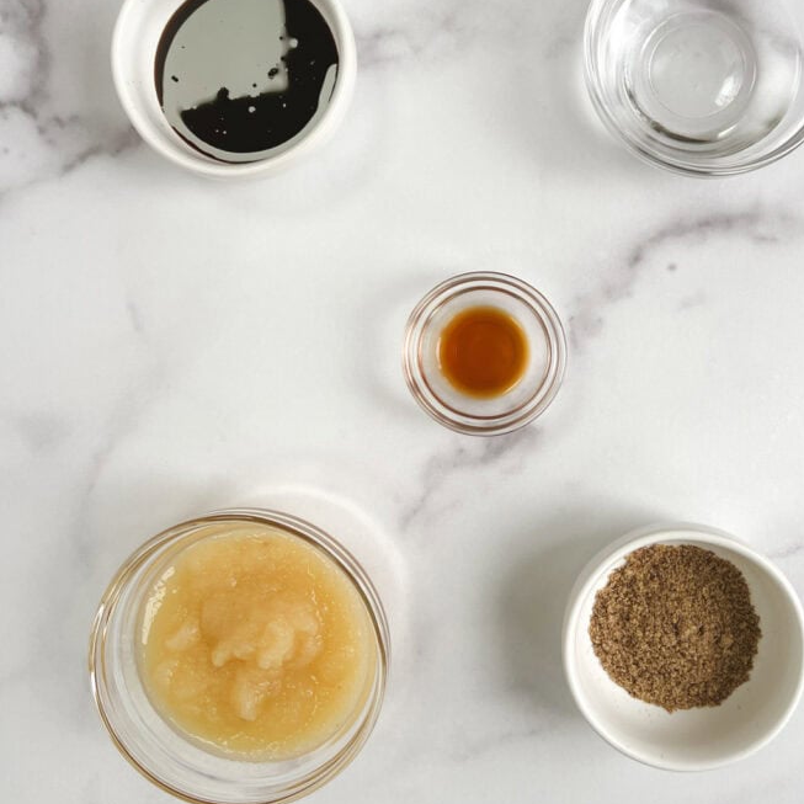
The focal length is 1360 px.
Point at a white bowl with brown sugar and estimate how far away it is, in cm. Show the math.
Position in the image: (683, 647)
Edges: (587, 565), (779, 729)
Size in the image = √((779 − 587)² + (729 − 565)²) = 253 px
True size ≈ 9.4 cm
Distance from the camera = focal length × true size ÷ size in the image = 1360 × 9.4 ÷ 253 = 50.5 cm
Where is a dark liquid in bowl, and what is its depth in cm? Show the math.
Position in the image: (245, 68)
Edges: (179, 136), (309, 0)
Size in the image = √((309 − 179)² + (136 − 0)²) = 188 px
True size ≈ 6.9 cm
Distance from the camera = focal length × true size ÷ size in the image = 1360 × 6.9 ÷ 188 = 49.9 cm
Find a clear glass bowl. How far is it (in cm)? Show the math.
Position in the image: (174, 746)
Edges: (113, 579), (318, 786)
Size in the image = √((318 − 113)² + (786 − 579)²) = 291 px
True size ≈ 10.6 cm
Distance from the camera = focal length × true size ÷ size in the image = 1360 × 10.6 ÷ 291 = 49.5 cm
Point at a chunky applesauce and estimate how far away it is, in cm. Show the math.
Position in the image: (255, 644)
Edges: (169, 565), (346, 722)
Size in the image = √((346 − 169)² + (722 − 565)²) = 237 px
True size ≈ 8.4 cm
Distance from the camera = focal length × true size ÷ size in the image = 1360 × 8.4 ÷ 237 = 48.2 cm
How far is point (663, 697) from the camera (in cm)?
50.7
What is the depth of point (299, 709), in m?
0.483
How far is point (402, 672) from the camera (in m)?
0.520
